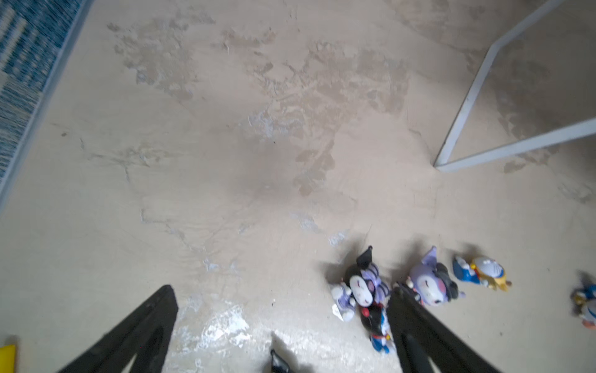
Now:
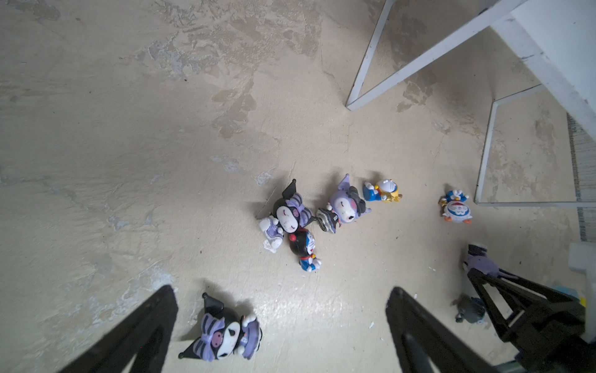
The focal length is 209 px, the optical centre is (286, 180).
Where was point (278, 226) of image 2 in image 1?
[351, 296]
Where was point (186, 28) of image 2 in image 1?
[279, 97]
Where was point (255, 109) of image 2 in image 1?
[334, 169]
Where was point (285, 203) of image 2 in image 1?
[360, 273]
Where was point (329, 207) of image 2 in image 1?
[409, 284]
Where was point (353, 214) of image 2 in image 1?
[440, 298]
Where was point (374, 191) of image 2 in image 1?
[470, 272]
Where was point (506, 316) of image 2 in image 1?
out of view
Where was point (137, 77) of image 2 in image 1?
[238, 140]
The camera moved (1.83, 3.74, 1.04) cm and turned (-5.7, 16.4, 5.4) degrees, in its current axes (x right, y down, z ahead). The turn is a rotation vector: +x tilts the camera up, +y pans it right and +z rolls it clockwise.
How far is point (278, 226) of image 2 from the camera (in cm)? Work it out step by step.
Match in image 1: (351, 296)
Lens distortion: small, but non-square pixels can throw off triangulation
Estimated depth ≈ 21.6 cm
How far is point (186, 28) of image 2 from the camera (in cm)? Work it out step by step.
Match in image 1: (279, 97)
Lens distortion: small, but non-square pixels can throw off triangulation
Estimated depth ≈ 22.9 cm
